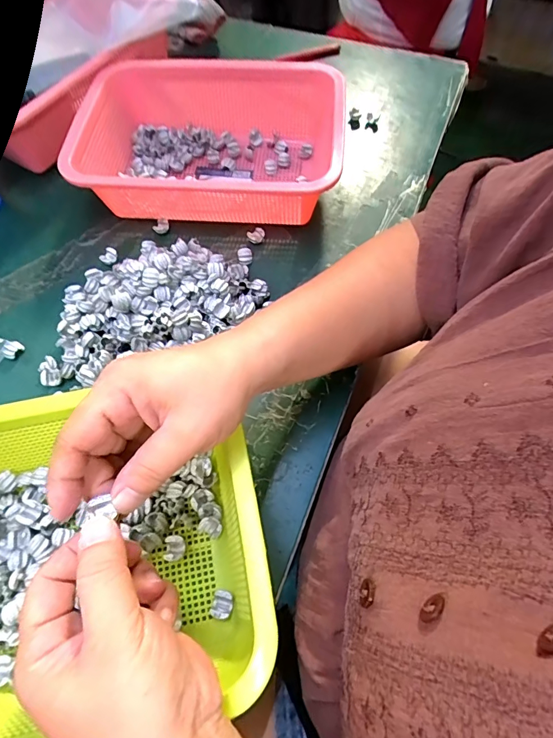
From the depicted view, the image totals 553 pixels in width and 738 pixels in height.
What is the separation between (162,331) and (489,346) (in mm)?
247

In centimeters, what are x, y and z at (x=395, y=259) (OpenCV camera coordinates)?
(8.5, -7.9, 28.9)

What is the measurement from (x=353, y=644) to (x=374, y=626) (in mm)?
21

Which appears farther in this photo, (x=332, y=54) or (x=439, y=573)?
(x=332, y=54)

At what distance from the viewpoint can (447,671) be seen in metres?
0.144

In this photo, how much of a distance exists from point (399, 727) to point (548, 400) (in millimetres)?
138

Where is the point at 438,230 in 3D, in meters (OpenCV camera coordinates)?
(0.108, -0.092, 0.270)

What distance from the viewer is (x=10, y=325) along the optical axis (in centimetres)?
39.0

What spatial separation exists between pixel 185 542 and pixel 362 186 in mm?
406

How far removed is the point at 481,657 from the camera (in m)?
0.137

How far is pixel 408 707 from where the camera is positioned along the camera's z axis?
0.151 metres

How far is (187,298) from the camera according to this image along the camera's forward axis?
36.2 centimetres

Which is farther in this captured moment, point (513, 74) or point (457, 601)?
point (513, 74)

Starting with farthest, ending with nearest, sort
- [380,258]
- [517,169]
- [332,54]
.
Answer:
1. [332,54]
2. [380,258]
3. [517,169]

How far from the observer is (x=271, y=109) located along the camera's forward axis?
48.7 cm

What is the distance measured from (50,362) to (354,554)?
0.300 m

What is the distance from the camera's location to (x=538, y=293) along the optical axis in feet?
0.631

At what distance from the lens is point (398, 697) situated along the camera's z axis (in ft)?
0.512

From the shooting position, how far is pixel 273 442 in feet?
1.088

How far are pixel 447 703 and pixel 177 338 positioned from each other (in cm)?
29.0

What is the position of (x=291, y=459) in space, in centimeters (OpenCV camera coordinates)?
(1.2, 7.3, 32.6)

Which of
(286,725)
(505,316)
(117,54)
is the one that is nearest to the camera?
(505,316)

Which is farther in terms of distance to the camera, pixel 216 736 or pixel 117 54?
pixel 117 54
